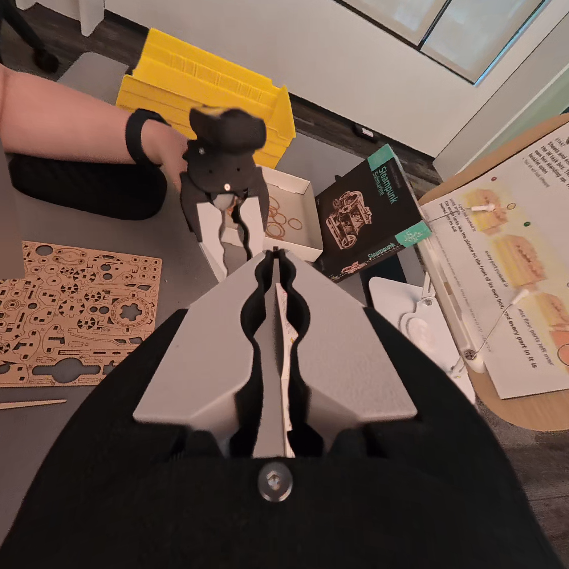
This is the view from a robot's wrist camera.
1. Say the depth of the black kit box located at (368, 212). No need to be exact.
Maybe 46 cm.
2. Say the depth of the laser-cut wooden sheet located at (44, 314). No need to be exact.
Maybe 30 cm.
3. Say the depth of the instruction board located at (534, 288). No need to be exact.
Maybe 32 cm.
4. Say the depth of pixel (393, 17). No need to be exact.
Maybe 232 cm.
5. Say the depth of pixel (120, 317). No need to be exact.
Maybe 33 cm.
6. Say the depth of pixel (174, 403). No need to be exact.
Maybe 7 cm.
